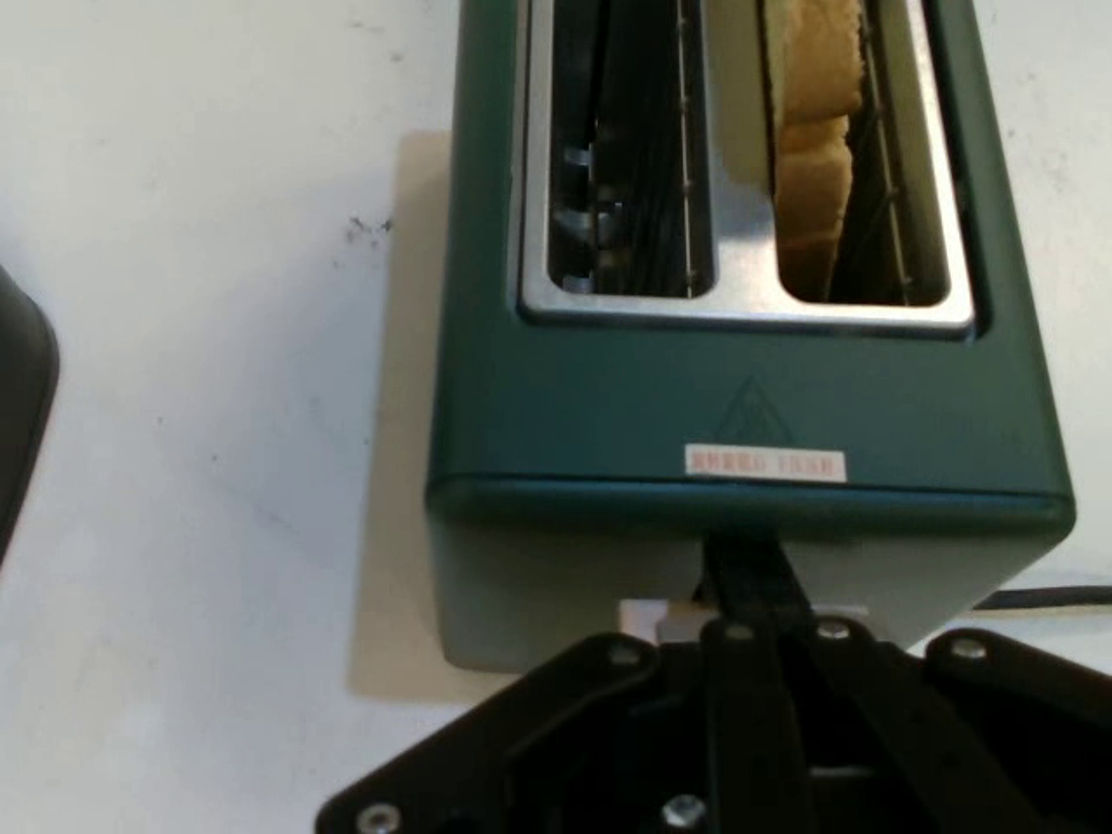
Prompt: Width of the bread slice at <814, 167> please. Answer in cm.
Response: 1.5 cm

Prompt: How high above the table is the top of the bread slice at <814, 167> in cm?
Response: 17.1 cm

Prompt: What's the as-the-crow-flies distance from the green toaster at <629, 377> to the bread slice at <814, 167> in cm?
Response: 5.8 cm

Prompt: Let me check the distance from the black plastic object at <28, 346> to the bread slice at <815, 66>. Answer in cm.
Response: 27.2 cm

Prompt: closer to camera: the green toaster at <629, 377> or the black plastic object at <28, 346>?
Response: The green toaster

